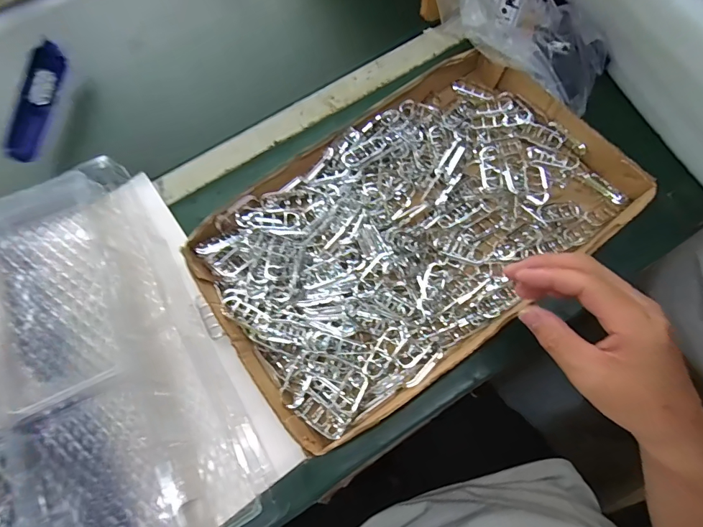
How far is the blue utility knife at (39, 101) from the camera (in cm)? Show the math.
Opposite edges: (55, 43), (17, 161)
True size across the view ≈ 15.4 cm
Apparent size = √((55 - 17)² + (161 - 43)²) = 124 px
Focal length ≈ 400 px
Distance = focal length × true size / apparent size = 400 × 15.4 / 124 = 49.7 cm
